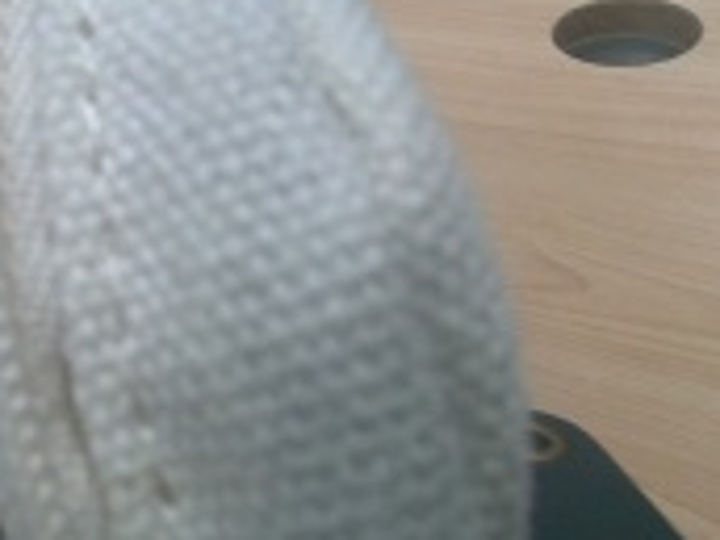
Which is the closer of the two, point [634, 387] or point [496, 77]? -> That would be point [634, 387].
Of the two, point [579, 307] and point [403, 487], which is closest to the camera? -> Point [403, 487], by the look of it.
How far is point [646, 311] from where the picture was taken? (in metres) -> Close to 0.249 m.
Range to point [634, 106]? (in metres) -> The camera is 0.315 m from point [634, 106].
For this image, determine the depth of point [688, 307]. (in metres) -> About 0.249 m.
distance point [634, 387] and point [634, 106]
(in metres) -> Around 0.118 m.
